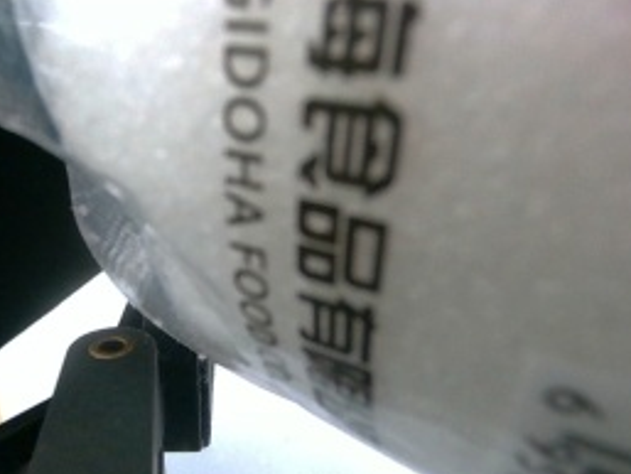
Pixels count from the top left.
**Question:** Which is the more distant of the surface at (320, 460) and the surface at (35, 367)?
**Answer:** the surface at (35, 367)

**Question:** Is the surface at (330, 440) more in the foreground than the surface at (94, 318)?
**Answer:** yes

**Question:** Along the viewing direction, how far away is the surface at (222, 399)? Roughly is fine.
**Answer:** 281 millimeters

